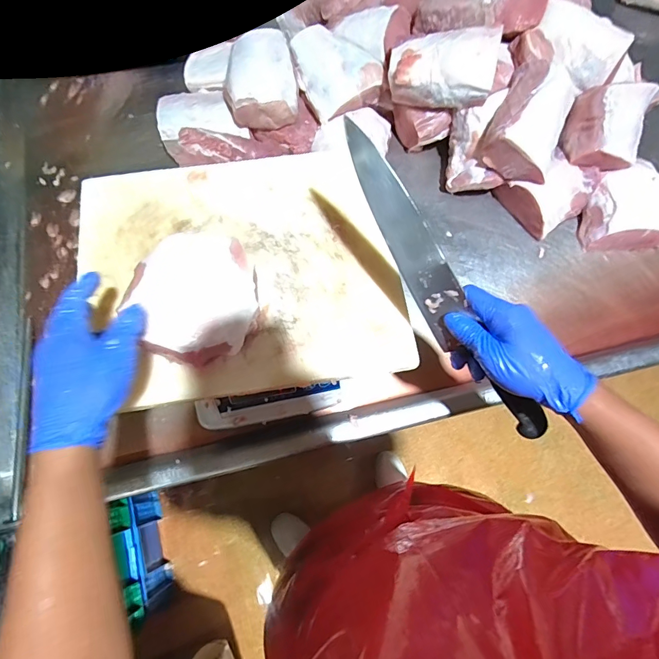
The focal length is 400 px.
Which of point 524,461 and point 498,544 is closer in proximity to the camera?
point 498,544

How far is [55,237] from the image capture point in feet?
2.28

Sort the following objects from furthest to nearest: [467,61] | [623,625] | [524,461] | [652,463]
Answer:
[524,461] > [467,61] > [652,463] > [623,625]

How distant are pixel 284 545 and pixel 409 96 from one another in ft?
4.15

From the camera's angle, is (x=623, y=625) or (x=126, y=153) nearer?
(x=623, y=625)

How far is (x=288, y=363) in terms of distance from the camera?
446mm

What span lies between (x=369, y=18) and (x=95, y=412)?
2.616 ft

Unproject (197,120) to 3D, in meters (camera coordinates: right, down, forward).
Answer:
(-0.231, -0.365, 0.705)

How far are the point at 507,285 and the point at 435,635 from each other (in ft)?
1.95

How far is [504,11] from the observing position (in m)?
0.67

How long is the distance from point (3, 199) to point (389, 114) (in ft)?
2.35

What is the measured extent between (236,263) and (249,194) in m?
0.14

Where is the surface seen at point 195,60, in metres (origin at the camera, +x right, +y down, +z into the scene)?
(-0.262, -0.524, 0.786)

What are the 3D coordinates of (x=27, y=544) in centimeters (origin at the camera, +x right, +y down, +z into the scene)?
(-19.7, 14.0, 26.3)

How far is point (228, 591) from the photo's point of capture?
49.21 inches

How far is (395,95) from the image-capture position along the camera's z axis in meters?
0.70

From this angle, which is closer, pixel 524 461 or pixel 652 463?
pixel 652 463

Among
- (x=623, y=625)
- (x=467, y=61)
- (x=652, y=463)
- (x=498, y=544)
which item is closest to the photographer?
(x=623, y=625)

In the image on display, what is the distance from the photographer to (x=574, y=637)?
0.560 ft

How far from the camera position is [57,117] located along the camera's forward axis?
0.79 m

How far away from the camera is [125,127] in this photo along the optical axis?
0.79m

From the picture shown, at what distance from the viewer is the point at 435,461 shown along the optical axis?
1.41 meters

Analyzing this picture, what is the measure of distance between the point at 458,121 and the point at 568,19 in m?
0.24
